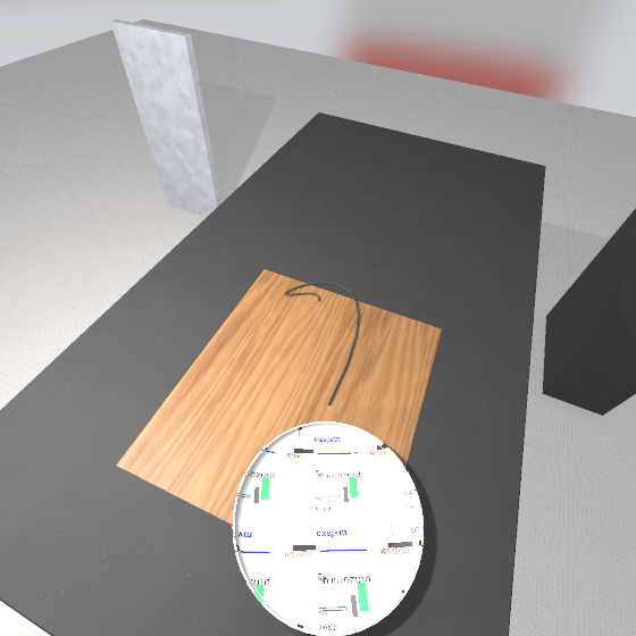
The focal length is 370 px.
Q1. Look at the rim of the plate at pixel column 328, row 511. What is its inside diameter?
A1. approximately 23.3 cm

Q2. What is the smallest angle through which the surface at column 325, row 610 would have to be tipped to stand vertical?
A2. approximately 69°

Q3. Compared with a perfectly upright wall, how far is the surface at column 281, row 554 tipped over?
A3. approximately 90°

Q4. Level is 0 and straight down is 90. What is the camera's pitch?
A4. approximately 51°

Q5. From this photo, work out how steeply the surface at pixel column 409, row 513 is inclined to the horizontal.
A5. approximately 27°

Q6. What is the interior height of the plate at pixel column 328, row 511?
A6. approximately 1.8 cm

